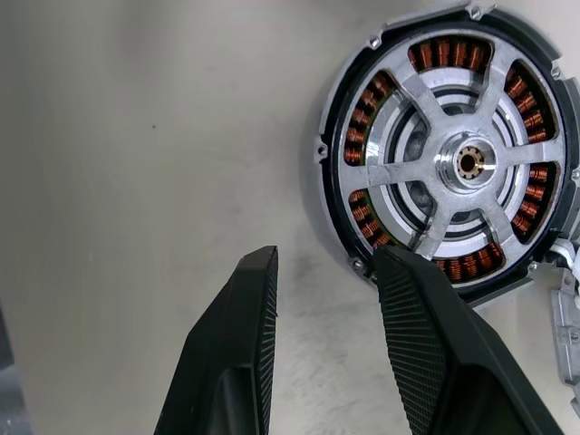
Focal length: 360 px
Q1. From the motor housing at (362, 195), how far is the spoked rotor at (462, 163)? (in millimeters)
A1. 35

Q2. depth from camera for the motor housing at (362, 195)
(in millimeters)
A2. 123

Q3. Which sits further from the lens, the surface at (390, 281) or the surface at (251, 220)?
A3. surface at (251, 220)

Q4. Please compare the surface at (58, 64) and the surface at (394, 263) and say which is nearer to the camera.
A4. surface at (394, 263)

